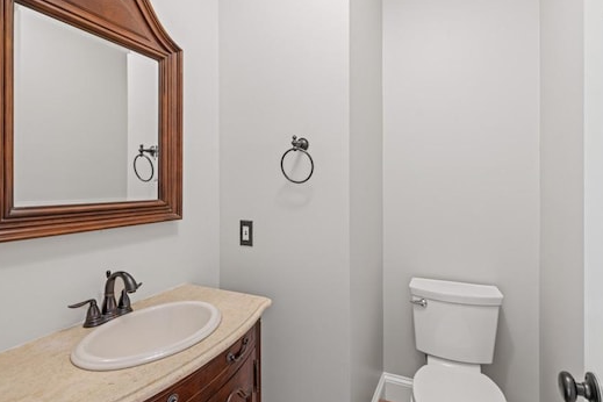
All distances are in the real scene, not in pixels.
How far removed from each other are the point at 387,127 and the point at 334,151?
0.68 m

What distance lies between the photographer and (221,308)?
1.24m

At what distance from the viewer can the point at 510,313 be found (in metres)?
1.69

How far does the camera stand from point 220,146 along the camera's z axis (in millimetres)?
1664

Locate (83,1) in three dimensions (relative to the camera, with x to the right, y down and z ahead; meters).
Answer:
(-0.71, -0.66, 1.08)

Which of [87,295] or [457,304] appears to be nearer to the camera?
[87,295]

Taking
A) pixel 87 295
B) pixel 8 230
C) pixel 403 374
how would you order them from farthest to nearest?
pixel 403 374
pixel 87 295
pixel 8 230

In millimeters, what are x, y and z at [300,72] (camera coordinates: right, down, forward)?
(-1, -584, 1435)

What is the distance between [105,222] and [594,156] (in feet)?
4.66

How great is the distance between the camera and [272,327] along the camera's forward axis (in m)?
1.59

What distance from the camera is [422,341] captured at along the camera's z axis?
5.63ft

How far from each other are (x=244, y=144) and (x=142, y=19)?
0.64 meters

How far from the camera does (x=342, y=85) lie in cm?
135

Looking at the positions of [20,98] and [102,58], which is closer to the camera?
[20,98]

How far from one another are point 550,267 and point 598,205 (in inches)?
40.4

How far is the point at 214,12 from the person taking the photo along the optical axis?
161 centimetres

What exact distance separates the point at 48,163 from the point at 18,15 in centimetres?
42

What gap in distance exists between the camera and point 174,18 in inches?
55.6

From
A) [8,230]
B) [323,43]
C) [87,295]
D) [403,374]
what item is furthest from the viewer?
[403,374]

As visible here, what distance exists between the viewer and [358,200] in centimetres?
149

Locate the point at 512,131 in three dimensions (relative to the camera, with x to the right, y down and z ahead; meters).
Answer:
(1.13, -0.37, 1.62)

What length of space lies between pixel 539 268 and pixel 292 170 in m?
1.37
